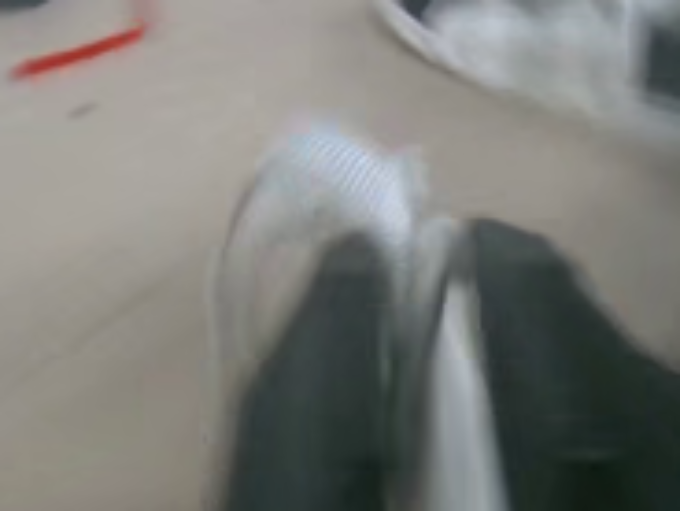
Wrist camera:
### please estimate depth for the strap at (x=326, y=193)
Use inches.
3.8 in

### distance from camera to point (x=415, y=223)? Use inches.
3.5 in

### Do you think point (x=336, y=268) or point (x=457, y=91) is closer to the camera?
Point (x=336, y=268)

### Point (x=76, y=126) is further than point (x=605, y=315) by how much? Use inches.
10.2 in

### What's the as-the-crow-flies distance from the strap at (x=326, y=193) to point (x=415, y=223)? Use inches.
0.6 in

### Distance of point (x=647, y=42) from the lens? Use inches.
11.9 in

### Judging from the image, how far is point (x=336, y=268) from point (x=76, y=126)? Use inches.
11.3 in

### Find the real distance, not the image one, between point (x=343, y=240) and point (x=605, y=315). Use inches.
1.2 in

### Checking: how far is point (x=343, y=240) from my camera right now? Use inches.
3.3 in

